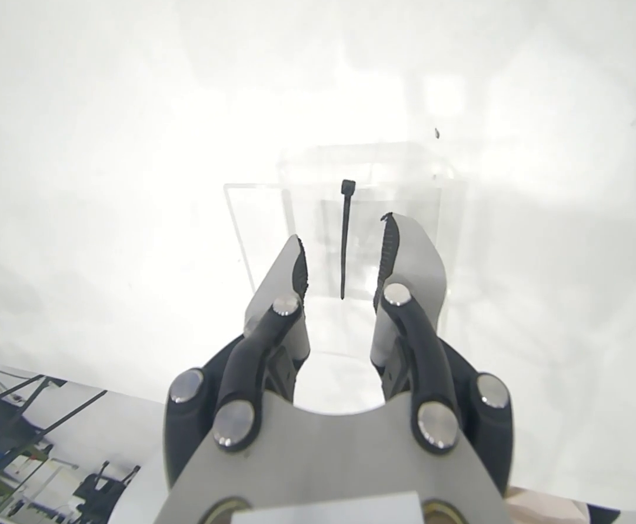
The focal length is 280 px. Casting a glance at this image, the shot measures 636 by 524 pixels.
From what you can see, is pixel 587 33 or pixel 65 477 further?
pixel 65 477

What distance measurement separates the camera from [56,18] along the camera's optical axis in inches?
5.35

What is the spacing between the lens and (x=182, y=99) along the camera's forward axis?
0.457 feet

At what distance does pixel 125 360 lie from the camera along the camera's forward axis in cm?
32.3

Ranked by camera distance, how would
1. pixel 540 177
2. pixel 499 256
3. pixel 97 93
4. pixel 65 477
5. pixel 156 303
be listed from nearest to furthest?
pixel 540 177 → pixel 499 256 → pixel 97 93 → pixel 156 303 → pixel 65 477

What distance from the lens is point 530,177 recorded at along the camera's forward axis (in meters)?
0.106

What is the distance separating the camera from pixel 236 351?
2.78 inches

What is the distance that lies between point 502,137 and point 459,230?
4.6cm

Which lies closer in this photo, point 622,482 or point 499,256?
point 499,256

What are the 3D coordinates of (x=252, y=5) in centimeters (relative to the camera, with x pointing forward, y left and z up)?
(10.6, 2.7, 10.9)

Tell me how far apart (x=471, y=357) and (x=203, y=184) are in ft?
0.660

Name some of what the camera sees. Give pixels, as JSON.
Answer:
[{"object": "clear acrylic holder", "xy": [435, 239]}]

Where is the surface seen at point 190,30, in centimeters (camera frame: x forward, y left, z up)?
(12.0, 5.7, 10.7)

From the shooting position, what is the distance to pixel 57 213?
22.2 centimetres

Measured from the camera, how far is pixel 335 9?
98 millimetres

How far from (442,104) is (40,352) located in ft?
1.691

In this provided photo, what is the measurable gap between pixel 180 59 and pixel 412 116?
4.55 inches

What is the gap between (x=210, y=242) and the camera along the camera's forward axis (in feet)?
0.621
